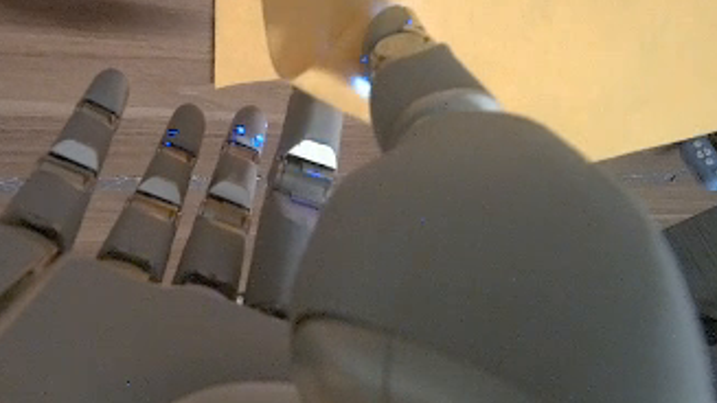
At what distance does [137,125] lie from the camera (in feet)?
0.890

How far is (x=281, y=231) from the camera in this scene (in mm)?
132

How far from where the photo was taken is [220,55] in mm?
244

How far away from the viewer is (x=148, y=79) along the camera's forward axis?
24.3cm

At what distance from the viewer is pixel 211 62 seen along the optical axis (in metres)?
0.247

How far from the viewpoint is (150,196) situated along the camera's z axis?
12.4 cm

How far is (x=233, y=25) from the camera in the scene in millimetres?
230

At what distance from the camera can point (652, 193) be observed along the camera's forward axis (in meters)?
0.641
